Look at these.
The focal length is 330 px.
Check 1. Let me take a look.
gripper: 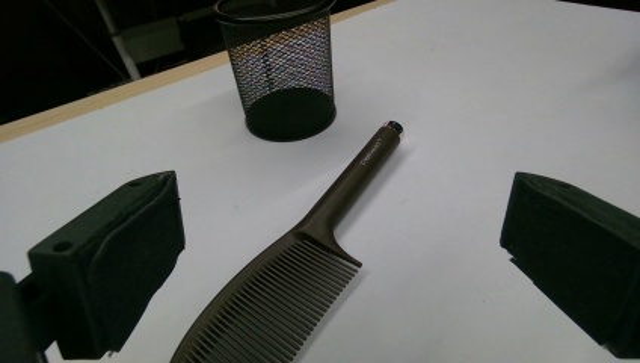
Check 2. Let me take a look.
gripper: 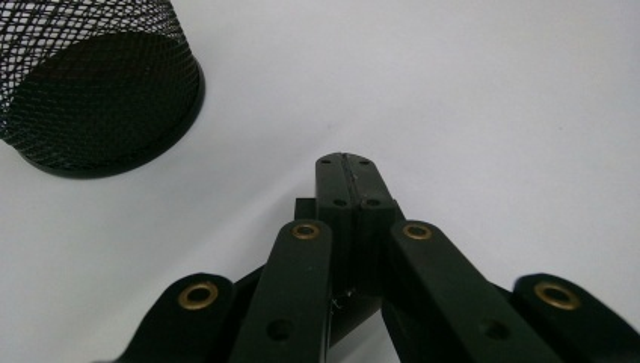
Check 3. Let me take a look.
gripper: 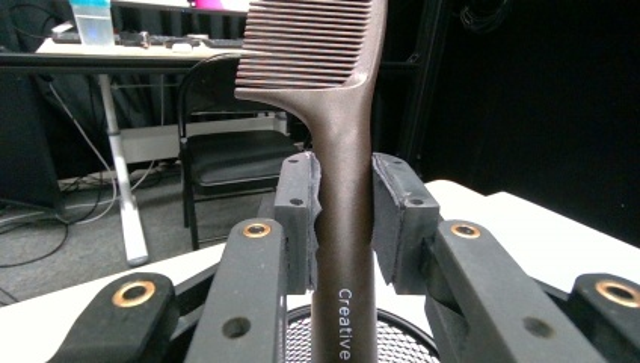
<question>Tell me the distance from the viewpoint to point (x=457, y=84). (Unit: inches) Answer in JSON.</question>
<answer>{"value_in": 49.9}</answer>
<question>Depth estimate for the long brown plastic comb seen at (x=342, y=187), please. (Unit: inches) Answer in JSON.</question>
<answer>{"value_in": 4.0}</answer>
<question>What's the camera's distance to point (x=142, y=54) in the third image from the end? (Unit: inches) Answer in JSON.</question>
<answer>{"value_in": 57.0}</answer>
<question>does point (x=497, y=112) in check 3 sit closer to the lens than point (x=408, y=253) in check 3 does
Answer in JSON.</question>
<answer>{"value": false}</answer>
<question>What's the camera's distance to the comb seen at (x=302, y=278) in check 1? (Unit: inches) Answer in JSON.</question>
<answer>{"value_in": 6.6}</answer>
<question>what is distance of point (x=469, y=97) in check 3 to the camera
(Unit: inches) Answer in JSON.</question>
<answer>{"value_in": 48.0}</answer>
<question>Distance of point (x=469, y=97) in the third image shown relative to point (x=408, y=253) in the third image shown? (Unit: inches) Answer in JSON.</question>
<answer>{"value_in": 51.2}</answer>
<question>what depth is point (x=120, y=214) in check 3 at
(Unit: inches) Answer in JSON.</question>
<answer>{"value_in": 58.5}</answer>
